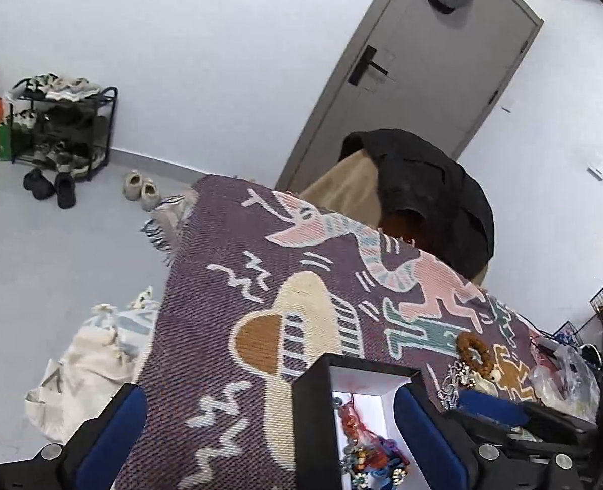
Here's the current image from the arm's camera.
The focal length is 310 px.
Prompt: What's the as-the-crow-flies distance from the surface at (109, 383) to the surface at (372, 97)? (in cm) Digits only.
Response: 163.7

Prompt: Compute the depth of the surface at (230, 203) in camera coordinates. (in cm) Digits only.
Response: 39.2

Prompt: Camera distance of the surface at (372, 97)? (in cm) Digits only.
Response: 148.2

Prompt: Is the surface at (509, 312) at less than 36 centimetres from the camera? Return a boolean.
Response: false

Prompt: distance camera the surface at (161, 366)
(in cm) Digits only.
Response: 19.0

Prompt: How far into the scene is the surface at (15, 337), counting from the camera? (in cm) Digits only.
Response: 67.1

